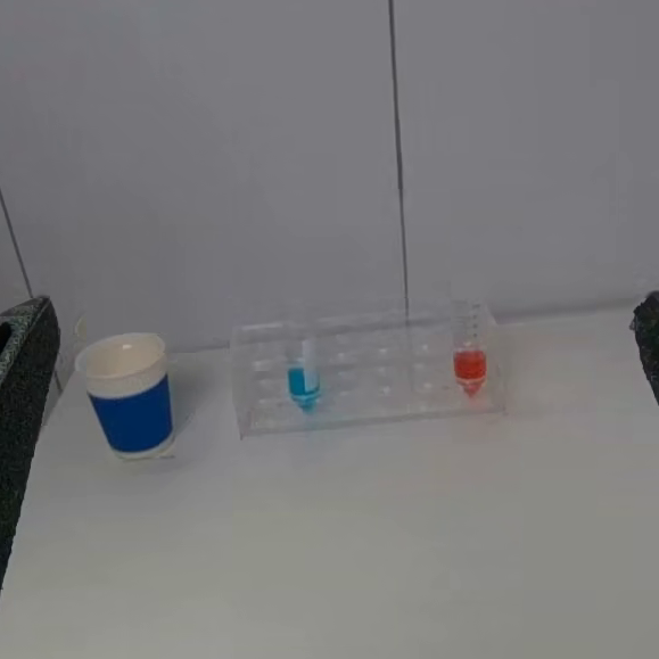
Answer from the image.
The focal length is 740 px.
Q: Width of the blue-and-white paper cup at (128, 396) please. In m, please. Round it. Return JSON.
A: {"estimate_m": 0.07}
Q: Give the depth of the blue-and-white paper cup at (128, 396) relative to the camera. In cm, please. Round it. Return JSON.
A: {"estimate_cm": 61}
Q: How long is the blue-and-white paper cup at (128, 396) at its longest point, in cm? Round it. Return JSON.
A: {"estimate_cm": 11}
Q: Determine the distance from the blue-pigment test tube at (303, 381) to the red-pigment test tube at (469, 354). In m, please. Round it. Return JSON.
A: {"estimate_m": 0.15}
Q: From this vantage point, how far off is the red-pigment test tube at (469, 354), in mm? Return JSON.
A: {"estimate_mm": 636}
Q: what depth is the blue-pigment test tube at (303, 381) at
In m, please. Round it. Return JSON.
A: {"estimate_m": 0.65}
